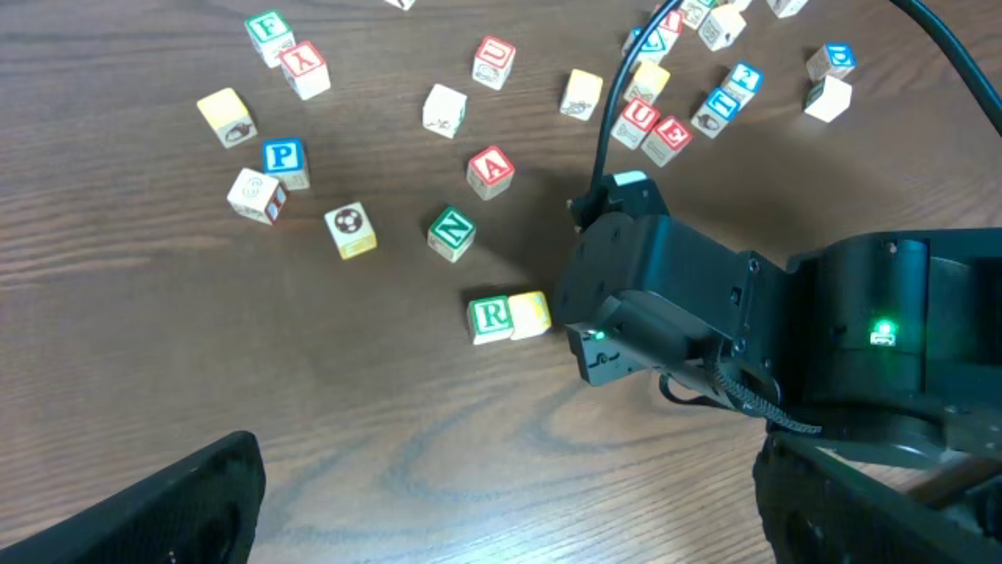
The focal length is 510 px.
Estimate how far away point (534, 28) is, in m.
0.524
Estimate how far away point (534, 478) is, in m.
0.394
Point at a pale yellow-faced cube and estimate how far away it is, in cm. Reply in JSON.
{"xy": [526, 304], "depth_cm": 40.2}
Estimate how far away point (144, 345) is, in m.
0.372
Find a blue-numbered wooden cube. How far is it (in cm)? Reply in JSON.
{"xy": [284, 154], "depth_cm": 40.4}
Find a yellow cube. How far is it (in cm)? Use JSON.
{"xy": [645, 88], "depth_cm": 49.1}
